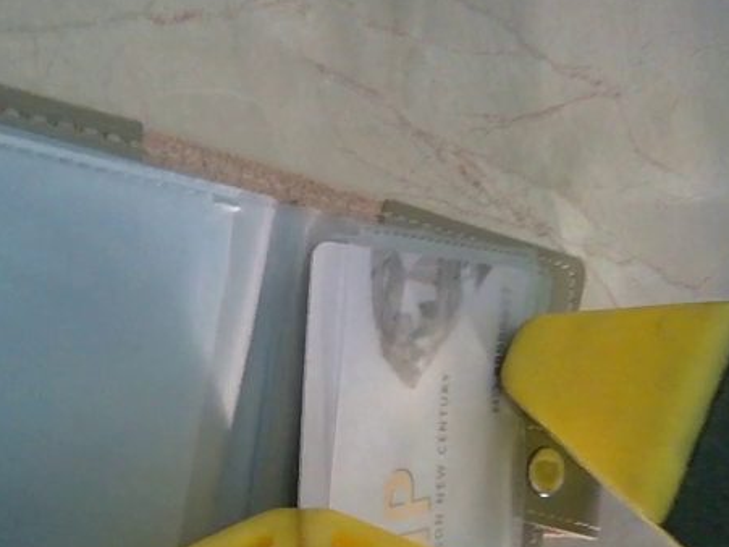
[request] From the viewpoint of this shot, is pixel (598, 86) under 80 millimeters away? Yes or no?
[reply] no
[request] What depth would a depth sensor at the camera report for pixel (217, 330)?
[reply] About 87 millimeters.
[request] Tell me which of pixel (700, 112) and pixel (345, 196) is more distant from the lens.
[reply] The farther one is pixel (700, 112).
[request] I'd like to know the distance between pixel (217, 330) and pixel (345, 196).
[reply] Roughly 34 millimeters in a straight line.
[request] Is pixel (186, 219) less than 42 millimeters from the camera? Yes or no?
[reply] no
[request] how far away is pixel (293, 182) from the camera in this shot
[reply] Roughly 101 millimeters from the viewpoint.
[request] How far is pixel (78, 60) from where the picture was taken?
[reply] Maybe 80 millimeters.
